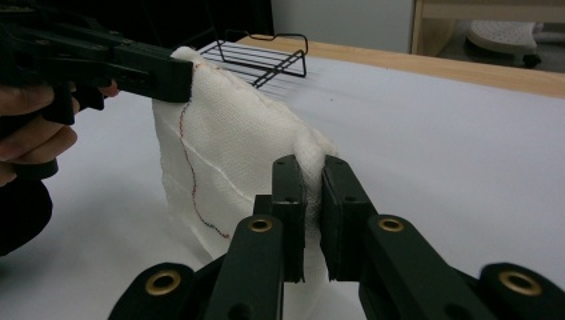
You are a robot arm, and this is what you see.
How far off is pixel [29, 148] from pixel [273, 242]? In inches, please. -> 8 inches.
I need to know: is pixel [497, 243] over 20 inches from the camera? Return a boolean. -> False
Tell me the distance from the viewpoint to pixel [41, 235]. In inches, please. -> 12 inches.
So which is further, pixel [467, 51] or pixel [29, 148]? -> Pixel [467, 51].
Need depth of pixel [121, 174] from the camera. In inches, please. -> 14 inches.
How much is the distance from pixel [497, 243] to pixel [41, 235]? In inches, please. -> 16 inches.
